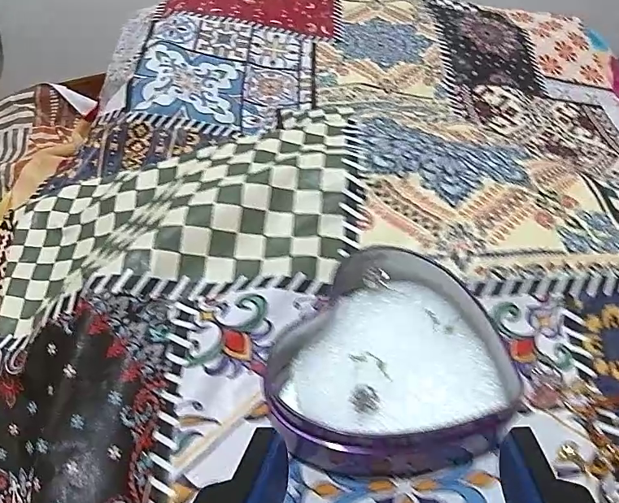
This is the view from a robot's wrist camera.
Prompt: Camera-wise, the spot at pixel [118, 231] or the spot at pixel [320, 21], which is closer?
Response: Between the spot at pixel [118, 231] and the spot at pixel [320, 21], the one closer to the camera is the spot at pixel [118, 231].

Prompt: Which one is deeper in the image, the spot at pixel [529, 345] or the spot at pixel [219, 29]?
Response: Comparing the spot at pixel [529, 345] and the spot at pixel [219, 29], the more distant object is the spot at pixel [219, 29].

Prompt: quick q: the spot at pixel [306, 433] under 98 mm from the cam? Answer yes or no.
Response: no

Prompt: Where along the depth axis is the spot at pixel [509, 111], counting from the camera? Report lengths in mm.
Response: The camera's distance to the spot at pixel [509, 111] comes out to 574 mm.

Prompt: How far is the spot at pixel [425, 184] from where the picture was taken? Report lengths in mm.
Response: Seen from the camera, the spot at pixel [425, 184] lies at a depth of 292 mm.

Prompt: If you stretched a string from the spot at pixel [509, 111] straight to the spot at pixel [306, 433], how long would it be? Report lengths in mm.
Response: As the crow flies, the spot at pixel [509, 111] to the spot at pixel [306, 433] is 531 mm.

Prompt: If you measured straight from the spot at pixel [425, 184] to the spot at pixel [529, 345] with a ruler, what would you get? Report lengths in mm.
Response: The actual distance between the spot at pixel [425, 184] and the spot at pixel [529, 345] is close to 114 mm.

